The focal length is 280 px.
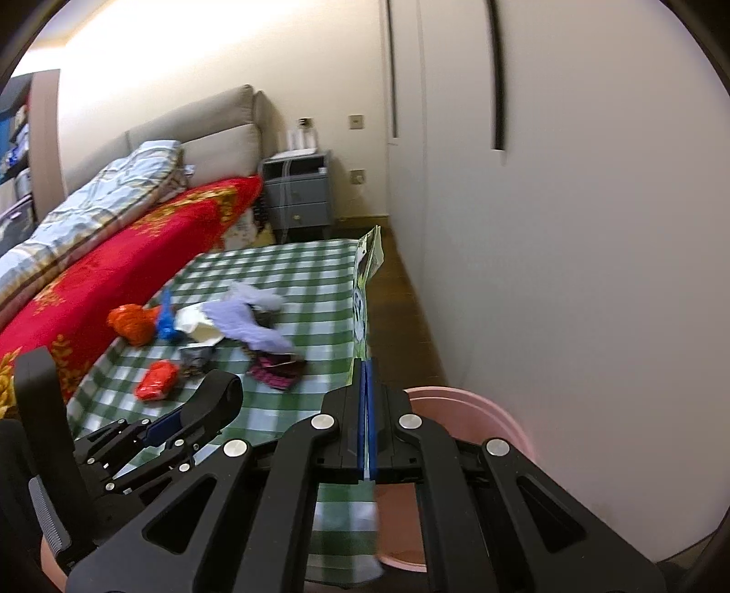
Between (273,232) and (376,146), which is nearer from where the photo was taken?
(273,232)

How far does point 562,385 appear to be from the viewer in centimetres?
22.8

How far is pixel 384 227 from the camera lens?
167.5 cm

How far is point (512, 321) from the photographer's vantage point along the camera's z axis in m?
0.340

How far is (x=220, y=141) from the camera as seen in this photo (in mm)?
1135

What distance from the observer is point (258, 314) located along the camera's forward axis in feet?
1.395

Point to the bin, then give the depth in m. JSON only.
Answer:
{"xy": [475, 411], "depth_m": 0.348}

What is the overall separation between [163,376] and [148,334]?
160 mm

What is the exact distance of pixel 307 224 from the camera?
135.2cm

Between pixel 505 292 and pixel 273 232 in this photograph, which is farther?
pixel 273 232

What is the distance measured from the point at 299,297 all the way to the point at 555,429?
1.512ft

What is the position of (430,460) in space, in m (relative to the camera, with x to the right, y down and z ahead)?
(0.016, 0.041, 0.062)

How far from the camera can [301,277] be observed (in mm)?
577

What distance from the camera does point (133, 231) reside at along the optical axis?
0.640 metres

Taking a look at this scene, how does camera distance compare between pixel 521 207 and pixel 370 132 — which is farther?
pixel 370 132

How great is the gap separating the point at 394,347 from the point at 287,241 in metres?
0.855

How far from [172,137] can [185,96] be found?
38.1 cm

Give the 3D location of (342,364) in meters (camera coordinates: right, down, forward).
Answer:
(-0.031, 0.088, 0.370)

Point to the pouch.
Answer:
(360, 309)
